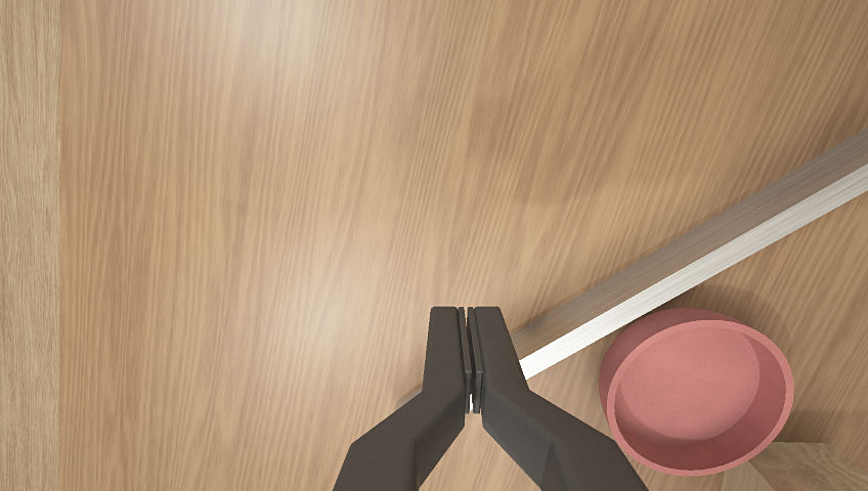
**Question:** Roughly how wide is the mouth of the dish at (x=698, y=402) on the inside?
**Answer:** 6.7 cm

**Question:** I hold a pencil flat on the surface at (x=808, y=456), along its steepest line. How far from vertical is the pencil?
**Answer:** 0 degrees

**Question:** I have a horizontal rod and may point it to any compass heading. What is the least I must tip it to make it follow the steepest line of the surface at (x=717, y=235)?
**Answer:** 90 degrees

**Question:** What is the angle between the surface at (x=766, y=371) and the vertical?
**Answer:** 8 degrees

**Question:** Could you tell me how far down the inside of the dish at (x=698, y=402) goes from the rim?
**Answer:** 1.3 cm

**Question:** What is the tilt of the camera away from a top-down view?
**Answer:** 15 degrees

